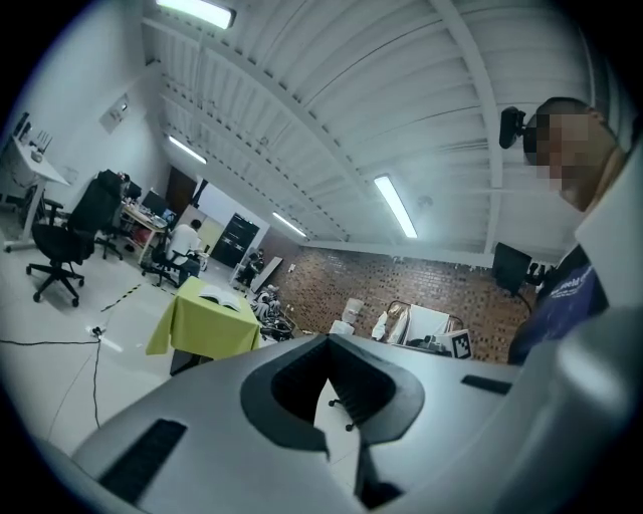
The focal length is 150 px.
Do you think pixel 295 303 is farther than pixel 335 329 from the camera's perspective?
Yes

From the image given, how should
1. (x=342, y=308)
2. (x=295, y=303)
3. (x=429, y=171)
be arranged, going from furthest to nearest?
1. (x=295, y=303)
2. (x=342, y=308)
3. (x=429, y=171)

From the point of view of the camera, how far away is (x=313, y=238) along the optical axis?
545.7cm

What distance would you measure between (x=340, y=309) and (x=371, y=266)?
117.9 cm

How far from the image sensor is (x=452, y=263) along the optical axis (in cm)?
213.1

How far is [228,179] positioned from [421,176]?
477.8 centimetres

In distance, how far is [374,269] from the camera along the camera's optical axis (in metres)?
3.18

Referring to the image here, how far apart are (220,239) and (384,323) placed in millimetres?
9294

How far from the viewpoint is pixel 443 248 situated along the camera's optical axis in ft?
7.92

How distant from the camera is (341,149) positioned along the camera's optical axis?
1813mm

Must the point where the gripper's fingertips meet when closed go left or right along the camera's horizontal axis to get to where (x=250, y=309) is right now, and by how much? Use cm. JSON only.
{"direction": "left", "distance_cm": 69.3}

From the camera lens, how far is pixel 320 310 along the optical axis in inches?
141.64

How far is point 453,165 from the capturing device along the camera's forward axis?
1.25m

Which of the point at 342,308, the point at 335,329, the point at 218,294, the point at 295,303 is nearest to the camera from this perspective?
the point at 218,294

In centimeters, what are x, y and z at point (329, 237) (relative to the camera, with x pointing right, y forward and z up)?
(12.3, 495.0, 69.6)

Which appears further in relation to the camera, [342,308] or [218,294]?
[342,308]

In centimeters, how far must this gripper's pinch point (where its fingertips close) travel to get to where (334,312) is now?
341.3

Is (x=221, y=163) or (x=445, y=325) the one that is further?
(x=221, y=163)

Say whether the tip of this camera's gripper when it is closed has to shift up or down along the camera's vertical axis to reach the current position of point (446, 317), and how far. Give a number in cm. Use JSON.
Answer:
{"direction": "down", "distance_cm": 70.8}

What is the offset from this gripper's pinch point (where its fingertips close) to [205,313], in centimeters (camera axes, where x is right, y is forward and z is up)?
(-79.6, 70.6, -31.1)

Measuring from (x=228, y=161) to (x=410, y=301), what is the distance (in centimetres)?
515.6

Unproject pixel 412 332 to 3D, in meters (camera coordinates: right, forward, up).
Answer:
(1.137, 1.712, -0.973)

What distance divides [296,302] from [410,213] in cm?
369.6

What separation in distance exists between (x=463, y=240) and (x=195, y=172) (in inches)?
274.13

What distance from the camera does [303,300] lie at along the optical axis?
13.712ft

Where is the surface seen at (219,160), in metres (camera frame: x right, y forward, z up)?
(-2.854, 3.188, 2.666)

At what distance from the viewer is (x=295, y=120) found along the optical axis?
4.623 ft
